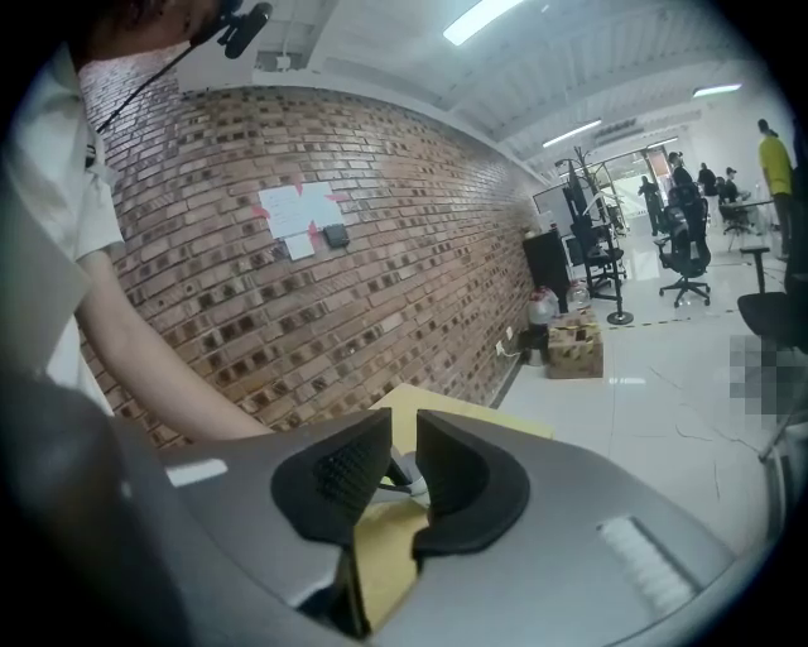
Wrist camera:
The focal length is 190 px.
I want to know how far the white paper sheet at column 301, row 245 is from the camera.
25 inches.
